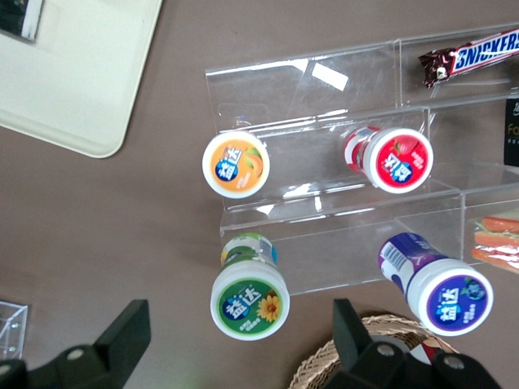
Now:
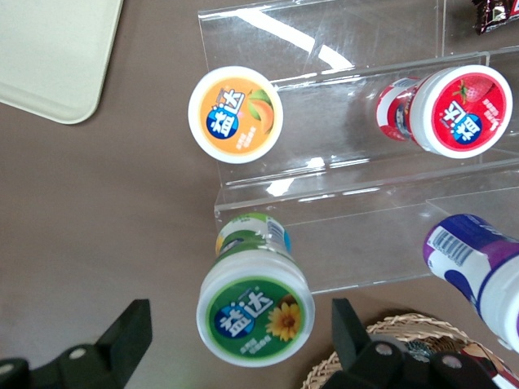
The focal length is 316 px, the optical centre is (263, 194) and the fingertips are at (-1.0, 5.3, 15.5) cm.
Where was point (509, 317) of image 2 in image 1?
[421, 305]
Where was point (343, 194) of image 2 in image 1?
[317, 218]
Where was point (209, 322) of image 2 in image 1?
[219, 309]
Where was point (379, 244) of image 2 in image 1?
[345, 255]
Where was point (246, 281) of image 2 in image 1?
[243, 281]
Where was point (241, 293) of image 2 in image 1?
[240, 289]
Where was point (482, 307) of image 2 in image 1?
[408, 300]
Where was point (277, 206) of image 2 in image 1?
[266, 227]
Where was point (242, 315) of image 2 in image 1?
[241, 303]
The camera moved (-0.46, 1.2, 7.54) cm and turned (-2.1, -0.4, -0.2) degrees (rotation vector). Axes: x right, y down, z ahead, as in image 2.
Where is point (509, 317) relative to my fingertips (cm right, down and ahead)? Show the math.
Same point in image 1: (421, 305)
Lens distortion: small
Corrected for the turn = (421, 305) rotated by (2.1, 0.4, 0.2) degrees = (421, 293)
Shift in x = 421 − 509 = -88 px
Pixels from centre = 421 − 263 = 158 px
Depth = (focal length × move right − pixels from centre × move ahead) / shift = (316 × (-0.46) − 158 × 7.54) / (-88) = (-145.36 − 1191.32) / (-88) = -1336.68 / (-88) = 15.2 cm
Right of the camera ≈ 12.0 cm
Down from the camera ≈ 6.0 cm
Offset = (right, down, depth) − fingertips = (12.0, 6.0, 15.2) − (-1.0, 5.3, 15.5) = (13.0, 0.7, -0.3) cm
Between the fingers? no
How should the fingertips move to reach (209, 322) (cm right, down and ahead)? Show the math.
Same point in image 1: (219, 309)
Lens distortion: small
Corrected for the turn = (219, 309) rotated by (2.1, 0.4, 0.2) degrees = (221, 296)
Shift in y = 296 − 322 = -26 px
Pixels from centre = 296 − 194 = 102 px
Depth = (focal length × move down − pixels from centre × move ahead) / shift = (316 × 1.2 − 102 × 7.54) / (-26) = (379.2 − 769.08) / (-26) = -389.88 / (-26) = 15.0 cm
Right of the camera = (x − centre x) × depth / focal length = (209 − 263) × 15.0 / 316 = -2.6 cm
Down from the camera = (y − centre y) × depth / focal length = (322 − 194) × 15.0 / 316 = 6.1 cm
Offset = (right, down, depth) − fingertips = (-2.6, 6.1, 15.0) − (-1.0, 5.3, 15.5) = (-1.6, 0.8, -0.5) cm
Between the fingers? yes
